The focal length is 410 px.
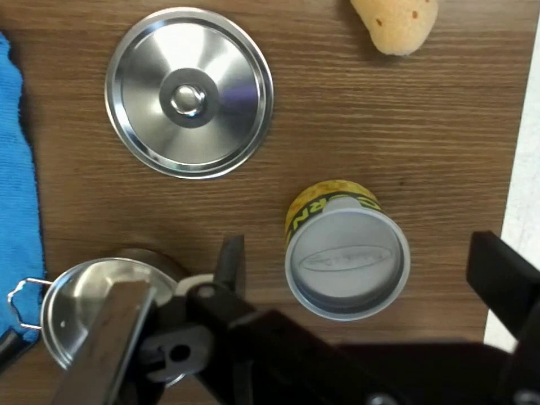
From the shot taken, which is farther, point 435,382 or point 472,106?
point 472,106

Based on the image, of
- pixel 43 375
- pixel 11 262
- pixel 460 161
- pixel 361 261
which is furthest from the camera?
pixel 43 375

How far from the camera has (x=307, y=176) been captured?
0.26 m

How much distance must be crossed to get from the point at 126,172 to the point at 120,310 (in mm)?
179

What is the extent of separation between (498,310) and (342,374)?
89 millimetres

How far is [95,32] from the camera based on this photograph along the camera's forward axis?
0.802 ft

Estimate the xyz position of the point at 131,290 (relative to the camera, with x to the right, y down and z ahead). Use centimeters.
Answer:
(-3.7, 2.3, 11.1)

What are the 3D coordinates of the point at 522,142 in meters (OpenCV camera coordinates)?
(0.617, -0.148, 0.982)

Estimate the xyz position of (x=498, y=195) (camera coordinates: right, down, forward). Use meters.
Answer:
(0.149, -0.005, 0.261)

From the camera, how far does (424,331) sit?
0.29m

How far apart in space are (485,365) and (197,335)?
7.1cm

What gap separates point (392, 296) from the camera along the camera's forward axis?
9.11 inches

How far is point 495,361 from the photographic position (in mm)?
85

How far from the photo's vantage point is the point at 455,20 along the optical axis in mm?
233

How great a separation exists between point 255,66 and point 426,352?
19.1 centimetres

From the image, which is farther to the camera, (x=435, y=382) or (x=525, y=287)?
(x=525, y=287)

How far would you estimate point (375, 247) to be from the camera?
227 millimetres

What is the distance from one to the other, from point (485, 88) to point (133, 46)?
208mm

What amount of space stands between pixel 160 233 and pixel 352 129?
0.14m

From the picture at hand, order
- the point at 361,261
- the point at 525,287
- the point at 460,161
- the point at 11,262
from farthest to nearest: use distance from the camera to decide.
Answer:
the point at 11,262 → the point at 460,161 → the point at 361,261 → the point at 525,287

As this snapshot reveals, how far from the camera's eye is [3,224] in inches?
10.88

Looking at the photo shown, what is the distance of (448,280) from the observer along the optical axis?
28.1 centimetres

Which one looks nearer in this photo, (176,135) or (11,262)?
(176,135)
